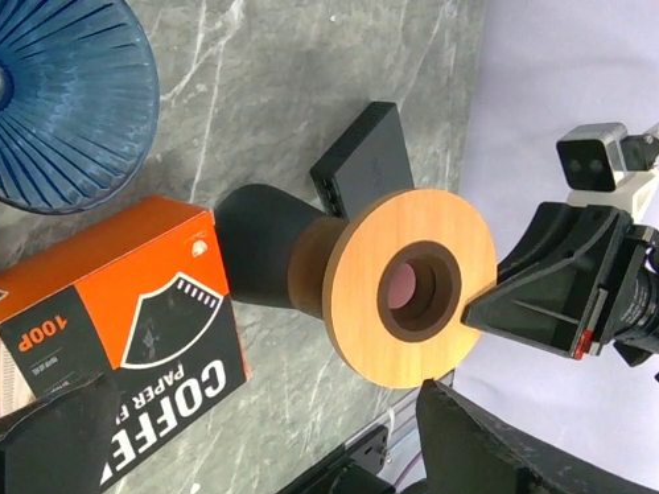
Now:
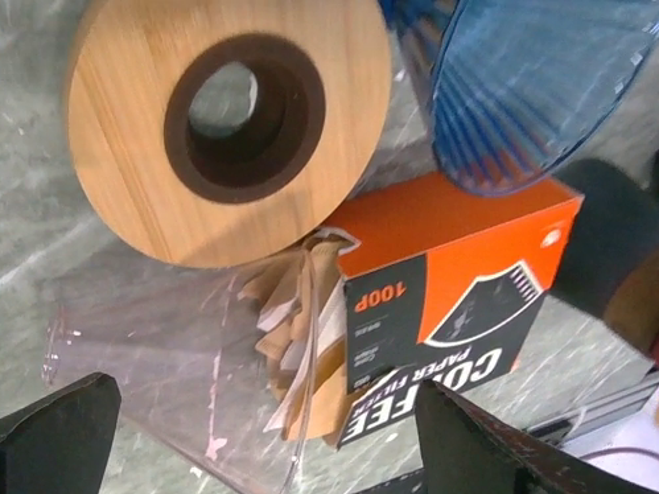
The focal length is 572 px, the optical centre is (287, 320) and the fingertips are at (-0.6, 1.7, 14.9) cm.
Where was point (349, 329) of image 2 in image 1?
[23, 369]
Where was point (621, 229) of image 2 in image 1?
[272, 229]
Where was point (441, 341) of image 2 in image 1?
[140, 362]
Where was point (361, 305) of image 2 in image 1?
[24, 344]
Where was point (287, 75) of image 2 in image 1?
out of view
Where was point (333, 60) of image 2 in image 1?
out of view
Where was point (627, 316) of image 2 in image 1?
[303, 293]
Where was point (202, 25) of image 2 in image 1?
out of view
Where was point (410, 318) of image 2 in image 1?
[88, 347]
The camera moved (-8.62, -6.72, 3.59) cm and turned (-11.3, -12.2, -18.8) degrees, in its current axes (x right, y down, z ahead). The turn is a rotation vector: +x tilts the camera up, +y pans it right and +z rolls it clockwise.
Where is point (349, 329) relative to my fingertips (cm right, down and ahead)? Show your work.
Same point in image 1: (23, 369)
Lens distortion: small
Without the rotation = (23, 369) rotated by (11.3, 12.2, 18.8) degrees = (171, 194)
Parallax in x = 171 − 349 = -178 px
Pixels from centre = 171 − 287 = -116 px
Depth = (focal length × move right − pixels from centre × move ahead) / parallax = (572 × (-8.62) − (-116) × 3.59) / (-178) = (-4930.64 − (-416.44)) / (-178) = -4514.2 / (-178) = 25.4 cm
Right of the camera = (x − centre x) × depth / focal length = (349 − 287) × 25.4 / 572 = 2.8 cm
Down from the camera = (y − centre y) × depth / focal length = (329 − 320) × 25.4 / 572 = 0.4 cm
Offset = (right, down, depth) − fingertips = (2.8, 0.4, 25.4) − (-0.6, 1.7, 14.9) = (3.4, -1.3, 10.5) cm
Would closing now pinch that exact spot? no
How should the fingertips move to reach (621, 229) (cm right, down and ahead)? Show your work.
Same point in image 1: (272, 229)
Lens distortion: small
Without the rotation = (272, 229) rotated by (11.3, 12.2, 18.8) degrees = (448, 127)
Parallax in x = 448 − 621 = -173 px
Pixels from centre = 448 − 287 = 161 px
Depth = (focal length × move right − pixels from centre × move ahead) / parallax = (572 × (-8.62) − 161 × 3.59) / (-173) = (-4930.64 − 577.99) / (-173) = -5508.63 / (-173) = 31.8 cm
Right of the camera = (x − centre x) × depth / focal length = (621 − 287) × 31.8 / 572 = 18.6 cm
Down from the camera = (y − centre y) × depth / focal length = (229 − 320) × 31.8 / 572 = -5.1 cm
Offset = (right, down, depth) − fingertips = (18.6, -5.1, 31.8) − (-0.6, 1.7, 14.9) = (19.2, -6.8, 16.9) cm
Would closing now pinch that exact spot? no
